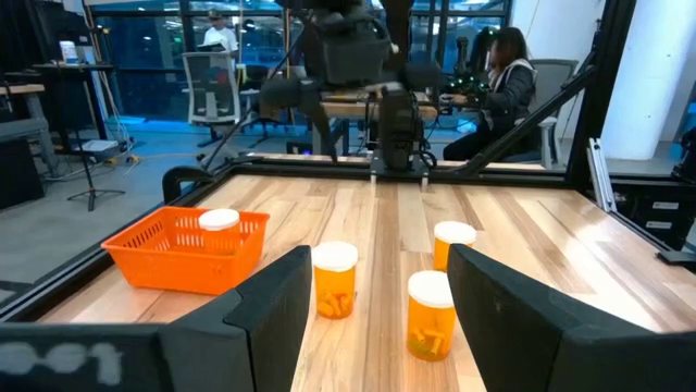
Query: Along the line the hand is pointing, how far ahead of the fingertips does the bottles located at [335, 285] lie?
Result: 19.2 cm.
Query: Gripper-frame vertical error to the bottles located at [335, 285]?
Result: 13.6 cm down.
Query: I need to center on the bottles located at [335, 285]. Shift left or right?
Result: Left.
